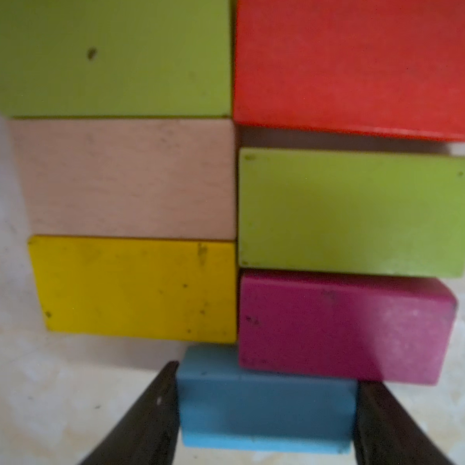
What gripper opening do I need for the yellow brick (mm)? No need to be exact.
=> 29 millimeters
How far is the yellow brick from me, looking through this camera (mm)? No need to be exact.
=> 77 millimeters
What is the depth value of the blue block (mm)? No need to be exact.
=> 85 millimeters
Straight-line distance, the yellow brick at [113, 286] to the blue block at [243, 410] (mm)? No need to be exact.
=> 55 millimeters
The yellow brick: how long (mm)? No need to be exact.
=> 59 millimeters
